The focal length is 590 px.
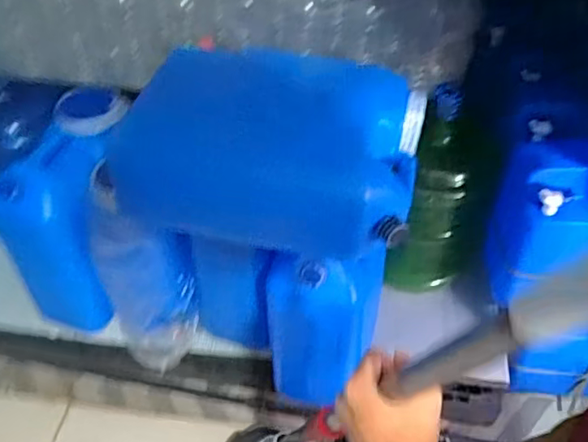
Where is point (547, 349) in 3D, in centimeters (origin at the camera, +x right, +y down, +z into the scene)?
(50.7, 25.7, 117.3)

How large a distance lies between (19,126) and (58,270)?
298mm

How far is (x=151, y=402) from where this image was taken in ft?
4.361

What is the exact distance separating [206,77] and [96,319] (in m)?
0.586

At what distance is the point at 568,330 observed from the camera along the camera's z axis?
114.5 cm

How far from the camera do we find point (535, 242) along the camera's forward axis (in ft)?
3.336

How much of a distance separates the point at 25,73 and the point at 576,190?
3.169 feet

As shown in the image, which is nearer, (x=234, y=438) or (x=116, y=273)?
(x=116, y=273)

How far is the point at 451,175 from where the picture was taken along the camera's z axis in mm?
1069

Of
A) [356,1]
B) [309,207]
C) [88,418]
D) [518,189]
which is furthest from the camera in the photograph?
[88,418]

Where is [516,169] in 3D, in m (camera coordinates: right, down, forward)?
(0.392, -0.091, 1.036)

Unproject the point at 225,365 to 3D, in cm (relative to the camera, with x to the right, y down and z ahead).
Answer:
(-14.4, 30.2, 123.0)

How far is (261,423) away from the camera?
4.226 ft

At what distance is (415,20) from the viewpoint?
0.957 m

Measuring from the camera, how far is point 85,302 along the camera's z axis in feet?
3.842

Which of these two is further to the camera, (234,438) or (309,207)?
(234,438)

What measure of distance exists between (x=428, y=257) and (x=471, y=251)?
0.293 ft

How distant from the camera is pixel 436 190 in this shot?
1057 mm

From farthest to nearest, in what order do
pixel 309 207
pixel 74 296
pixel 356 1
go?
pixel 74 296 → pixel 356 1 → pixel 309 207

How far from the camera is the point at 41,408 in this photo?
1.327 m

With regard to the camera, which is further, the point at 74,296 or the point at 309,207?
the point at 74,296

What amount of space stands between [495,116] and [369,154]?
0.399m

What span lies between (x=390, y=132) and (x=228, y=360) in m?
0.620
